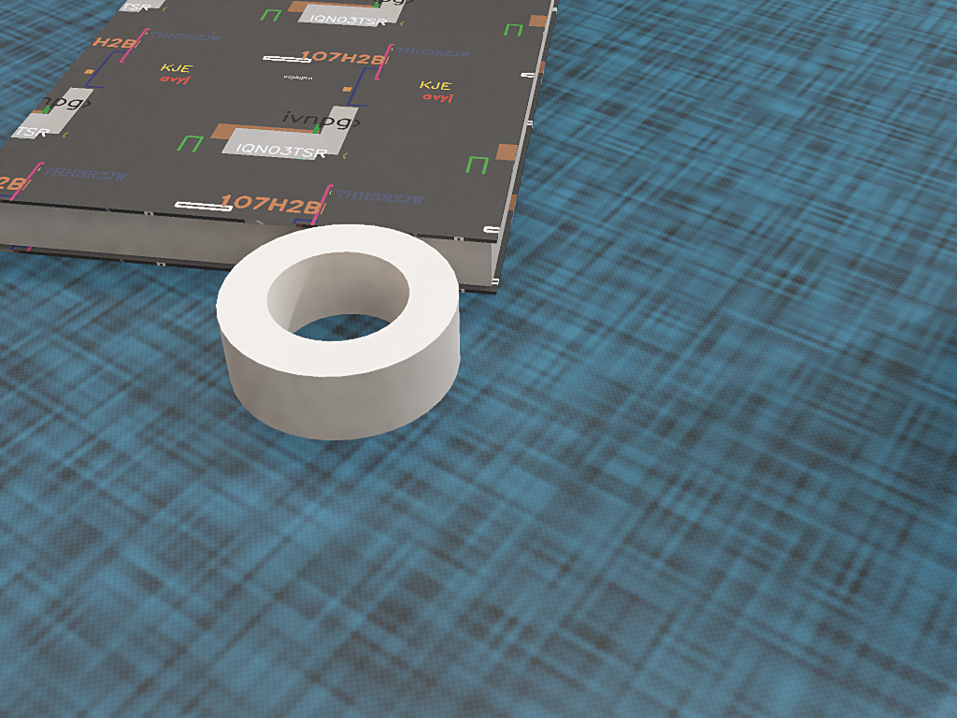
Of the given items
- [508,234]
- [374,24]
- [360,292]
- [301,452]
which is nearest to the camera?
[301,452]

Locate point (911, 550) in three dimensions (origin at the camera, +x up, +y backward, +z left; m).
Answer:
(-0.038, -0.225, -0.086)

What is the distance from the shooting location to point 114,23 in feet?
1.181

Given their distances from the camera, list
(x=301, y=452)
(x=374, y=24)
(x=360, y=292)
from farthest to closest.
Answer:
1. (x=374, y=24)
2. (x=360, y=292)
3. (x=301, y=452)

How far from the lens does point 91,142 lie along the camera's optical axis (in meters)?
0.307

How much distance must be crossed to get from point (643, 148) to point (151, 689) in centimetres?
20.9

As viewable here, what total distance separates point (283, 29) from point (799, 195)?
166mm

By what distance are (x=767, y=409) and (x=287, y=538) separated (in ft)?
0.357

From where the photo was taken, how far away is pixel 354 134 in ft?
1.017

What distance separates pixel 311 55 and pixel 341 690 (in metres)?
0.208

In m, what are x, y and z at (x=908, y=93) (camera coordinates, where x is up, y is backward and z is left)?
(0.084, -0.359, -0.136)

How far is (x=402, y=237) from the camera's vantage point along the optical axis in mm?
271

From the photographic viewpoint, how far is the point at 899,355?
0.877 feet

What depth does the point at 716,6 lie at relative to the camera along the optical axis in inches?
15.96

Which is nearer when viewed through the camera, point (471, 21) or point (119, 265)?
point (119, 265)

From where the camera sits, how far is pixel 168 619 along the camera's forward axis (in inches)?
8.41

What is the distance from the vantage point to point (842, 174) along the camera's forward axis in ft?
1.065

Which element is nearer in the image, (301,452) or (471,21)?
(301,452)

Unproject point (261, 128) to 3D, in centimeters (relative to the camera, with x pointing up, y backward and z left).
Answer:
(6.3, -31.2, 6.0)

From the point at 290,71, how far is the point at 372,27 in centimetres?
3.6

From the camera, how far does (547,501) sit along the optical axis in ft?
0.769

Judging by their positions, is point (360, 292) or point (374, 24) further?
point (374, 24)

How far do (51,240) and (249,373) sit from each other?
0.292ft
